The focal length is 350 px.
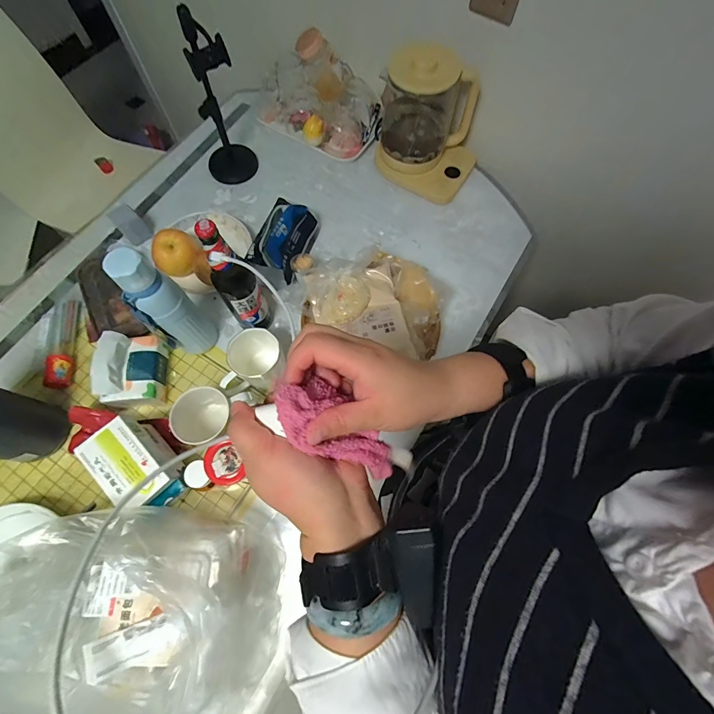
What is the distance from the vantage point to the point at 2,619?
1.278 ft

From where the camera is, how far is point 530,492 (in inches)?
8.38

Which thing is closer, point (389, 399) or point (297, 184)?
point (389, 399)

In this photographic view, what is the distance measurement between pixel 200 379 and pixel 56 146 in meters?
1.06

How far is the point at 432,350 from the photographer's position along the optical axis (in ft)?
2.11

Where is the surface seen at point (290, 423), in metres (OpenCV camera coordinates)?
(-0.044, 0.045, 0.237)

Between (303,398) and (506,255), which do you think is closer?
(303,398)

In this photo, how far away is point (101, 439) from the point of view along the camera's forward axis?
51.8 cm

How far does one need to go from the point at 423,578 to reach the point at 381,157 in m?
0.83

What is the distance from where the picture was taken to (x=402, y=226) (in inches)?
30.93

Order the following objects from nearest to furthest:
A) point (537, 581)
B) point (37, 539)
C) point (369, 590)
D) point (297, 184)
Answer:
point (537, 581) → point (369, 590) → point (37, 539) → point (297, 184)

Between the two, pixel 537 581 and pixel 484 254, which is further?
pixel 484 254

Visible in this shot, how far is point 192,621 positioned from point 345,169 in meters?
0.87

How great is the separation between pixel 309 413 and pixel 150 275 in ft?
1.21

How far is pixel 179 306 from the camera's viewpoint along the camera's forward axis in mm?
559

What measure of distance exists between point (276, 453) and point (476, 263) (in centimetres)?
66.3

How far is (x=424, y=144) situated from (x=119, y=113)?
1.79 m

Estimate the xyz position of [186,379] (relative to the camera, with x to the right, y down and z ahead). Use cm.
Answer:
(-32.4, 4.2, 67.1)

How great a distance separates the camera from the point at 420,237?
777 mm

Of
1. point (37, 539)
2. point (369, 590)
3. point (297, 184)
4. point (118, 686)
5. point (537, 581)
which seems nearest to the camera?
point (537, 581)

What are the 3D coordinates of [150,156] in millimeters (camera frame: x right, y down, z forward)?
(-738, -717, 1263)

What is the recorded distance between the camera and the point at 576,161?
0.87m

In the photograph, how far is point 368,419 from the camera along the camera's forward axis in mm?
255
